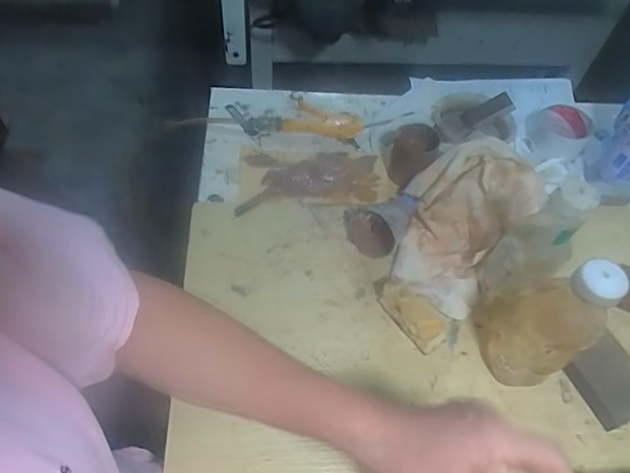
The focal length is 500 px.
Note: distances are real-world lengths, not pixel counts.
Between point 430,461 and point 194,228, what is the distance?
447 mm

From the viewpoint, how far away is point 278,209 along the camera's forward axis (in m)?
0.697

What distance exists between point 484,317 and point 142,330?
41.0 cm

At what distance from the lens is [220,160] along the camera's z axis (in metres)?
0.756

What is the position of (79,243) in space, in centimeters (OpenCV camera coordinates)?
(-16.1, 0.4, 34.2)

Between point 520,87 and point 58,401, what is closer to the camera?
point 58,401

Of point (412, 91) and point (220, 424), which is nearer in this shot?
point (220, 424)

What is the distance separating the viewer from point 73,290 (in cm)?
31.6

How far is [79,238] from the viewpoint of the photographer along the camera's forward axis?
34.4 centimetres

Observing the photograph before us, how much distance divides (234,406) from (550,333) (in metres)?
0.295

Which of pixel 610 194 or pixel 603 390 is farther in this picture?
pixel 610 194

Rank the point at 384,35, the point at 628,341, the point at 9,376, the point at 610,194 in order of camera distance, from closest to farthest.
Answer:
the point at 9,376 < the point at 628,341 < the point at 610,194 < the point at 384,35

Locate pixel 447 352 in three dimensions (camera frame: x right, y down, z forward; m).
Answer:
(0.158, 0.138, 0.595)

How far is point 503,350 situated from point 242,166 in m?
0.444

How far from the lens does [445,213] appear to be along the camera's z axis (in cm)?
66.4

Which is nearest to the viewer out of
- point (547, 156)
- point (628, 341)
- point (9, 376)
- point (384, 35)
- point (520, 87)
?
point (9, 376)

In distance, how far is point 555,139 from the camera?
803 millimetres

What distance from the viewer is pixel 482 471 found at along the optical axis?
311mm

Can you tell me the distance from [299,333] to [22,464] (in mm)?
372

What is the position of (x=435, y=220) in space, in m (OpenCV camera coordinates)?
(0.162, -0.021, 0.670)

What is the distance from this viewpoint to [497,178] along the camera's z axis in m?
0.653

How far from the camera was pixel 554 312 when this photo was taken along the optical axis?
1.529 feet

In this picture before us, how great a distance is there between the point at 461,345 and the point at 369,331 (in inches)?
4.39
